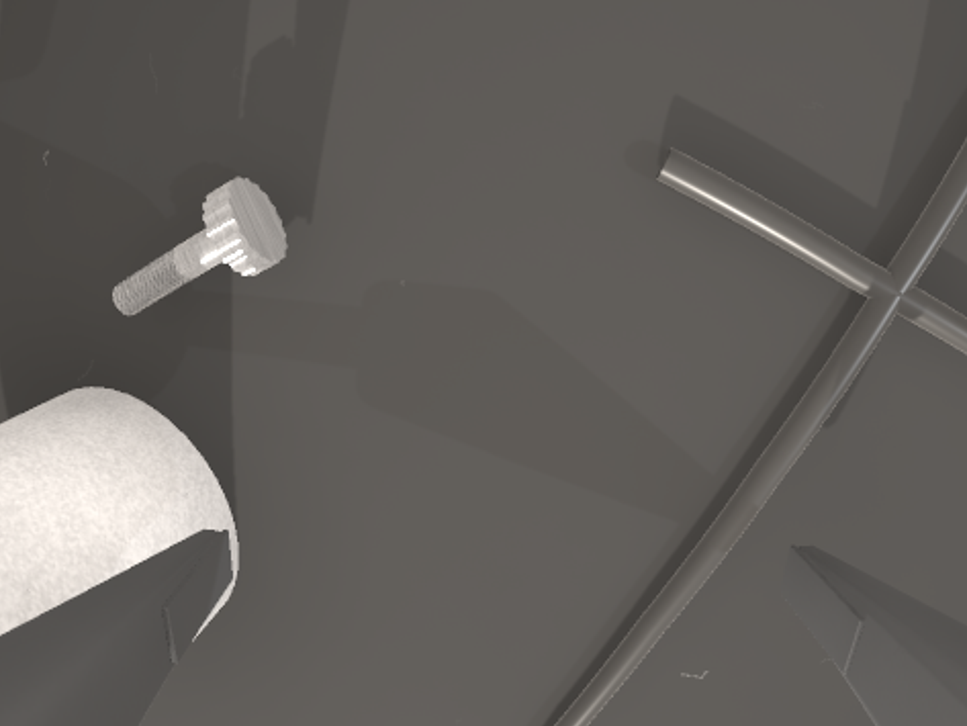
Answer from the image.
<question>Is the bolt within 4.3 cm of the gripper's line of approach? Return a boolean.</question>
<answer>false</answer>
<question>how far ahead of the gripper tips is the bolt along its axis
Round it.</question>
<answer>1 cm</answer>
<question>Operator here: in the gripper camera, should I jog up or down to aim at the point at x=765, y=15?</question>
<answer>up</answer>
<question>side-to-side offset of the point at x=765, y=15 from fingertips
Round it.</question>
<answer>right: 5 cm</answer>
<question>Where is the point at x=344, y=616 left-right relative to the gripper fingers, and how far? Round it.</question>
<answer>left: 4 cm</answer>
